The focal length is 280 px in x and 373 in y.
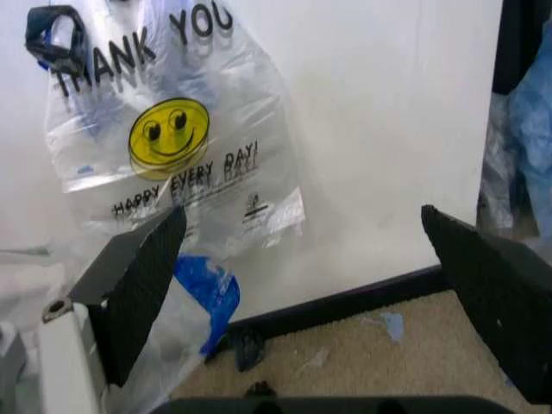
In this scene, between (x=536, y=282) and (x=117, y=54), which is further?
(x=117, y=54)

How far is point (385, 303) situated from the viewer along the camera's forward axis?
1.861ft

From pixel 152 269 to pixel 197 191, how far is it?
0.327m

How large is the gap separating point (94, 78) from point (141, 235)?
339 millimetres

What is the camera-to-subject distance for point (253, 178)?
0.426 m

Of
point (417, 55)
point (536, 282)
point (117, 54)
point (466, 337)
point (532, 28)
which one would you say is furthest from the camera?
point (532, 28)

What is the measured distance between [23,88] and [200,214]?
0.910 feet

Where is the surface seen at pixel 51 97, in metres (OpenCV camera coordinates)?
(-0.288, -0.109, 0.358)

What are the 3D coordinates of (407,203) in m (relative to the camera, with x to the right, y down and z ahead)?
(0.240, -0.009, 0.499)

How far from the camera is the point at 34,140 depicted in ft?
1.356

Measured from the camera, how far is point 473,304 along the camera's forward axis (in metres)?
0.092

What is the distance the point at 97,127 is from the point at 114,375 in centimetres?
36.6

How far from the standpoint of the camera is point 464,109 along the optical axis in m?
0.445

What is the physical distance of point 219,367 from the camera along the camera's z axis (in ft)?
1.872

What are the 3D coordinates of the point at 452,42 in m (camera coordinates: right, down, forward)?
(0.263, -0.184, 0.406)

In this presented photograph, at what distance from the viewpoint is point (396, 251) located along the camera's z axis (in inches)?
21.10

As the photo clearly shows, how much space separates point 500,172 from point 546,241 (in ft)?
0.607

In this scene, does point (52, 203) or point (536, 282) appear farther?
point (52, 203)

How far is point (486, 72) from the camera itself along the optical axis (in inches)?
16.79

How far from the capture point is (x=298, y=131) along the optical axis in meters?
0.436

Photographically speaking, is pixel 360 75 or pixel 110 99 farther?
pixel 360 75

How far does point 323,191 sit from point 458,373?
31.5cm

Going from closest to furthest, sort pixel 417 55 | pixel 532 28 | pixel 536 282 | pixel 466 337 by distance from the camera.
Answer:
pixel 536 282 < pixel 417 55 < pixel 466 337 < pixel 532 28
